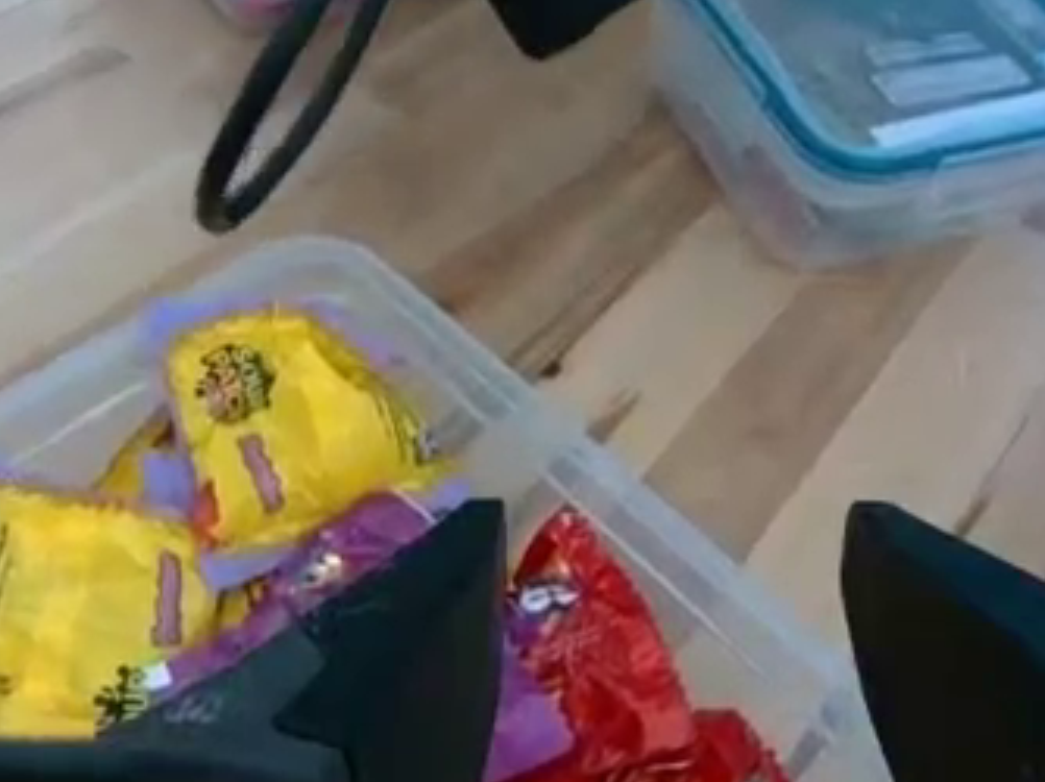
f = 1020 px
**Question:** Listing the yellow packet at (x=54, y=599) and the red candy packet at (x=583, y=624) by position from left to right, someone accidentally reversed the order. Which ended up last, the red candy packet at (x=583, y=624) or the yellow packet at (x=54, y=599)?
**Answer:** the yellow packet

**Question:** In a horizontally mirrored copy of this shot, the red candy packet at (x=583, y=624) sits on which side of the yellow packet at (x=54, y=599), right or left?
**Answer:** left

